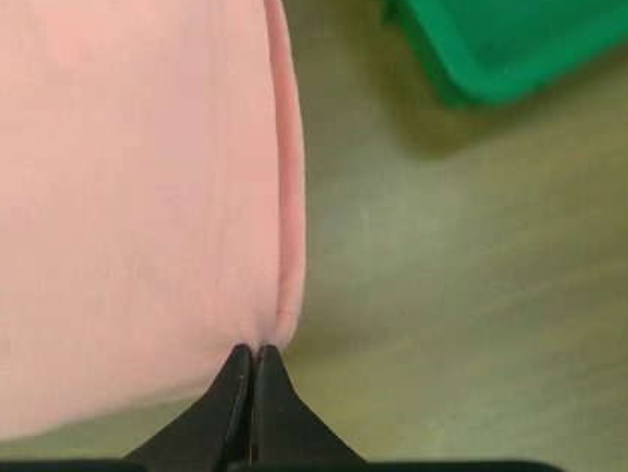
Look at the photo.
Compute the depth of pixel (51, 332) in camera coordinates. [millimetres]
247 mm.
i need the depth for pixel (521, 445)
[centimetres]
26.6 cm.
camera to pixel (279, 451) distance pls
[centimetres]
8.1 cm.
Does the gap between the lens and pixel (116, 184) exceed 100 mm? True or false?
True.
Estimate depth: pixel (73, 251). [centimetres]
24.9 cm.
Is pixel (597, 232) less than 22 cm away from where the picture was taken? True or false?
False.
